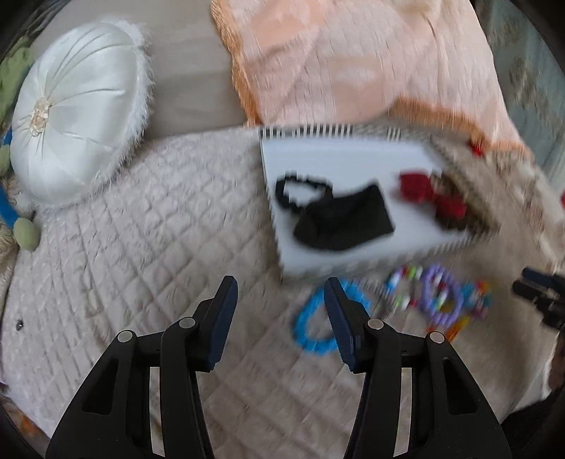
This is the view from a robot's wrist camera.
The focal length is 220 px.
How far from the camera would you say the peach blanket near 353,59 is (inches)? approx. 11.2 in
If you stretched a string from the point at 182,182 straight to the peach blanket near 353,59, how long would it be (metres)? approx. 0.360 m
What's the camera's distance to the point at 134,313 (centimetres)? approx. 17.3 cm
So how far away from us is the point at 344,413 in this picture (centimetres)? approx. 12.4 cm
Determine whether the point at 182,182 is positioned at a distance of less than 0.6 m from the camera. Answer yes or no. yes
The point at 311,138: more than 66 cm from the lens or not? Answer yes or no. no
